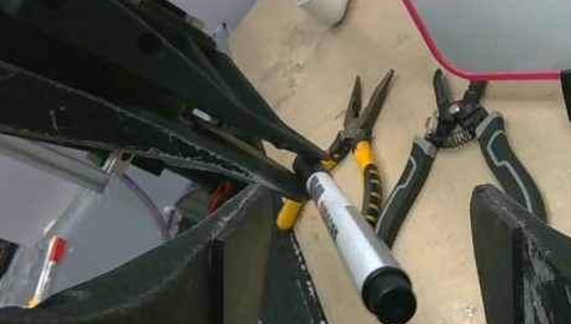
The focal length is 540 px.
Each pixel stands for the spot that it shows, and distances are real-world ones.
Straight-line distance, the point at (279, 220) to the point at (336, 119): 10.3 cm.
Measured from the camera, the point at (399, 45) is 46.4 cm away.
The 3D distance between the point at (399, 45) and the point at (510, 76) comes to 15.5 cm.
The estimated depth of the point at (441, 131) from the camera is 37.1 cm.
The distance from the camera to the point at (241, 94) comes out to 24.6 cm.
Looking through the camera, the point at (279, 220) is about 47.3 cm away.
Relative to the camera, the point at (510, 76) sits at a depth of 32.3 cm.
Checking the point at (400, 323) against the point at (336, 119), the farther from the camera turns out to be the point at (336, 119).
